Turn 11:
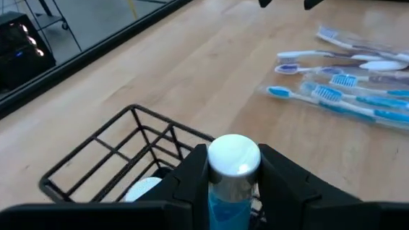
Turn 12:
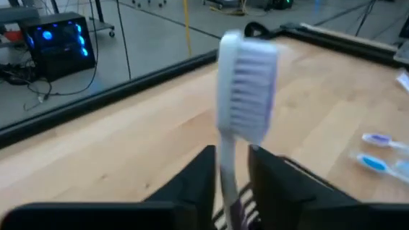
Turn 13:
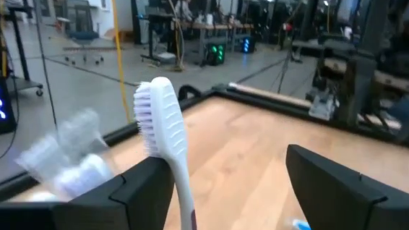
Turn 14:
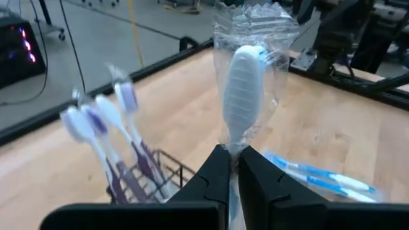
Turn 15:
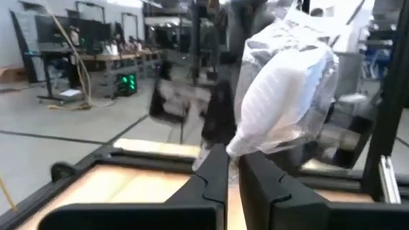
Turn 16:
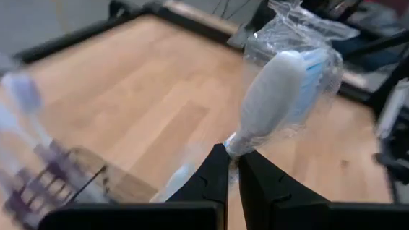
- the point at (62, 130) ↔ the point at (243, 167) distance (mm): 369
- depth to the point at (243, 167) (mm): 87
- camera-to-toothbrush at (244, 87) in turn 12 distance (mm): 87
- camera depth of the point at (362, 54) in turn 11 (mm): 336
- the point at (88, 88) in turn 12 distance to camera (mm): 2080
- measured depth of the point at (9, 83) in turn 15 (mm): 5082
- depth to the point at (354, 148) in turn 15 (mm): 192
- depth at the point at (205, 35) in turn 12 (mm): 3312
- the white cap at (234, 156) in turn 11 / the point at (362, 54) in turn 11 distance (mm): 343
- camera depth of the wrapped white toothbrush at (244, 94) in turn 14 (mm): 94
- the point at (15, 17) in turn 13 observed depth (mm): 2518
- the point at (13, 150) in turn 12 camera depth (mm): 287
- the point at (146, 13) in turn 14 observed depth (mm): 4167
